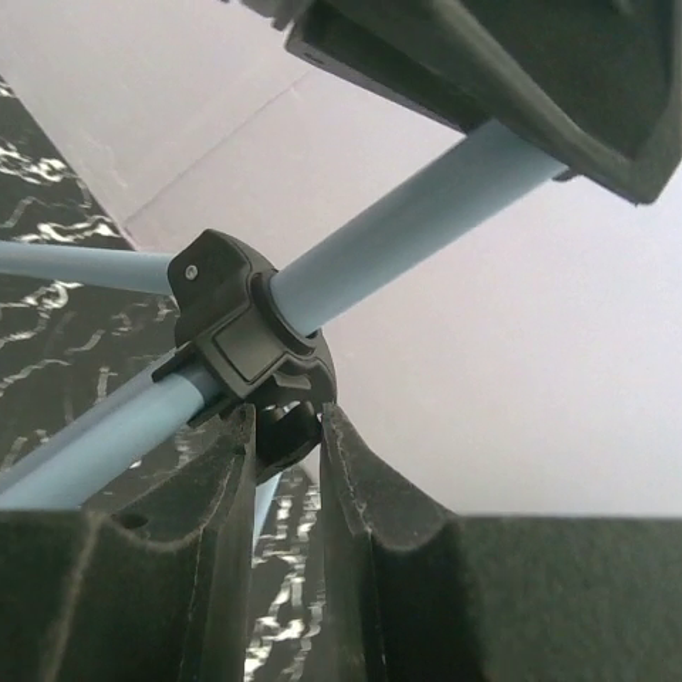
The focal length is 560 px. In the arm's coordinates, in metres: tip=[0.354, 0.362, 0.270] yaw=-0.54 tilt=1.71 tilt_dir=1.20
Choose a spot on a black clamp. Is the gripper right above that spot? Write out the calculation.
Black clamp: pixel (273, 368)
Spot straight below the gripper: (289, 420)
Offset right in the image ≈ -0.015 m
Offset up in the image ≈ 0.002 m
Image right, in the arm's axes = (cos(yaw), sin(yaw)) = (cos(-0.54), sin(-0.54)) = (0.858, -0.514)
Image up, in the arm's axes = (-sin(yaw), cos(yaw)) = (0.514, 0.858)
Move = offset right × image right + offset up × image up = -0.015 × (0.858, -0.514) + 0.002 × (0.514, 0.858) = (-0.012, 0.009) m
Target = tip + move = (0.354, 0.362) + (-0.012, 0.009) = (0.342, 0.371) m
Distance to move = √((-0.012)² + 0.009²) = 0.015 m
Lined up (within 0.02 m)? 0.015 < 0.02, so yes
